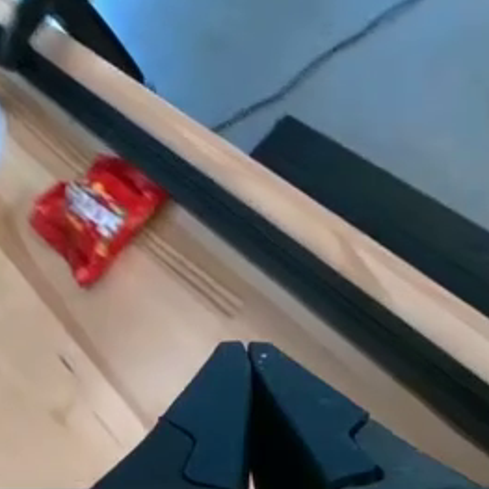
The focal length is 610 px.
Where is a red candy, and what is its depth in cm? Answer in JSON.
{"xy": [92, 214], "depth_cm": 34.6}
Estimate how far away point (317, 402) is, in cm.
8.0
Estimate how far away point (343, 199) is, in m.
0.705
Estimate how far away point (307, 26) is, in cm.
152.3
